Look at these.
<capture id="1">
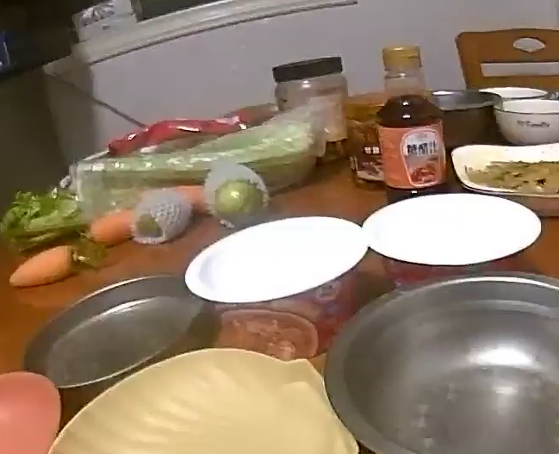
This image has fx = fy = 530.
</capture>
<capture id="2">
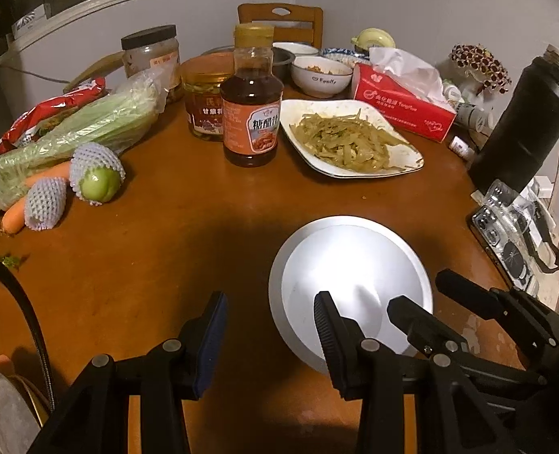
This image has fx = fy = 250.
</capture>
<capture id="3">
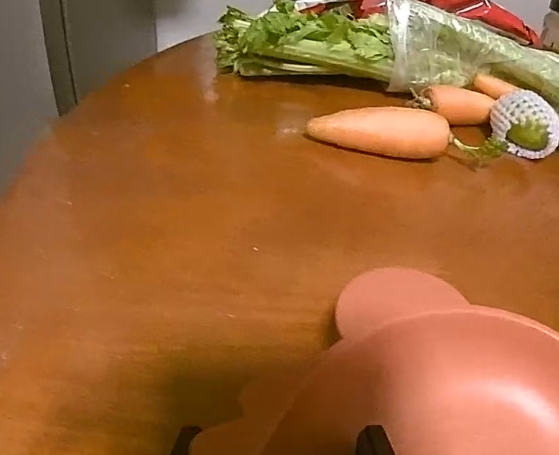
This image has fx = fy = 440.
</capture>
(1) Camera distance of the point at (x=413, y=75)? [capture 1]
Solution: 46.9cm
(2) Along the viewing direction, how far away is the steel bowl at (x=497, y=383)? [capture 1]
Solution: 24.6cm
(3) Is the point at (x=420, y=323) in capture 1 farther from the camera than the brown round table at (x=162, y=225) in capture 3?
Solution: yes
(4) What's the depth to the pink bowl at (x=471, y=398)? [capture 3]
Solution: 12.9cm
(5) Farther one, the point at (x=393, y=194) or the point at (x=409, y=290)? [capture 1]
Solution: the point at (x=393, y=194)
